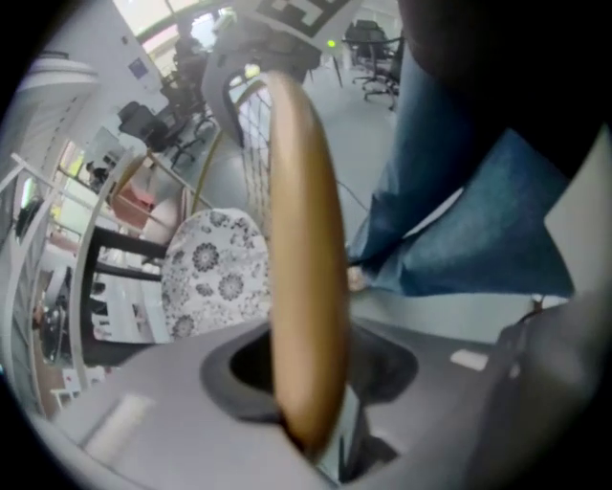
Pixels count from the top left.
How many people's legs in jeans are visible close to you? One person's
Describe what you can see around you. A long tan-brown object stands upright in the middle of the view, in front of a dark opening in a grey surface. Behind it are a white item with a dark floral pattern and, to the right, someone's legs in blue jeans. The room has a pale floor, with black office chairs and bright windows in the background.
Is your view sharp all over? No, the picture is rather soft and blurry, with fisheye distortion and dark corners.
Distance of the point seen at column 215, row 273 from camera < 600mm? yep
